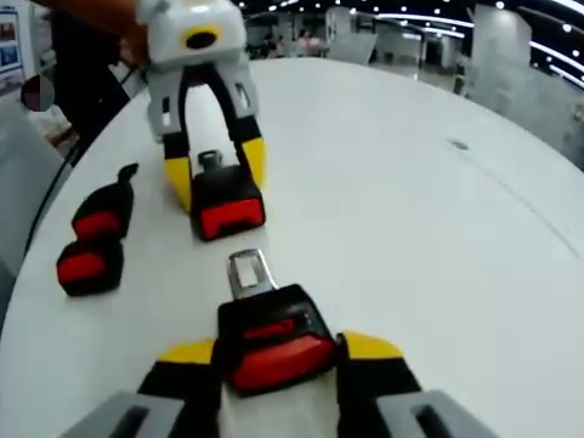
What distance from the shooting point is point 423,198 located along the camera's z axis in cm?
23.6

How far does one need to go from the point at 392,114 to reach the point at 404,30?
564.3 centimetres

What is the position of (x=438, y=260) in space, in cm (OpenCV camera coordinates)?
(11.5, 3.1, 17.4)

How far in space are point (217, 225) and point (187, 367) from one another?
11.1 cm

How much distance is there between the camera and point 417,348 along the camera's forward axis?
0.122 metres

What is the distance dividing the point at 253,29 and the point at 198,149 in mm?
5935

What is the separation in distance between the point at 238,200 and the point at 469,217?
8.72 inches

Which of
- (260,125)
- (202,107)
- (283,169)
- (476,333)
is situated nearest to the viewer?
(476,333)

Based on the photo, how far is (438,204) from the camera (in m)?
0.229

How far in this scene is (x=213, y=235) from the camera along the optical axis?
0.177m

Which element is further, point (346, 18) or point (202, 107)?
point (346, 18)

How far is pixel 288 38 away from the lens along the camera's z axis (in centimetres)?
464.7

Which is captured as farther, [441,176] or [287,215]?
[441,176]

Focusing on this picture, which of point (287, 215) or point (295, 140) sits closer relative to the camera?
point (287, 215)

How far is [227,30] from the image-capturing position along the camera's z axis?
142mm

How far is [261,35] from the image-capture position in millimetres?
4606

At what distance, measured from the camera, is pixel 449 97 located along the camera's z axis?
64.4 cm

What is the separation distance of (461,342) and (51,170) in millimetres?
520

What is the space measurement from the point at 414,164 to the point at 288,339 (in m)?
0.273

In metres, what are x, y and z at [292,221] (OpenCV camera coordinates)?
(0.000, 0.002, 0.204)

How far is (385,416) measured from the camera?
1.97 inches

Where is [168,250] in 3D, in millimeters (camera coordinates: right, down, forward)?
(-93, 24, 176)

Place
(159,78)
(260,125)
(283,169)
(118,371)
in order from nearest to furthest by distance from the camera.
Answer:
1. (118,371)
2. (159,78)
3. (283,169)
4. (260,125)
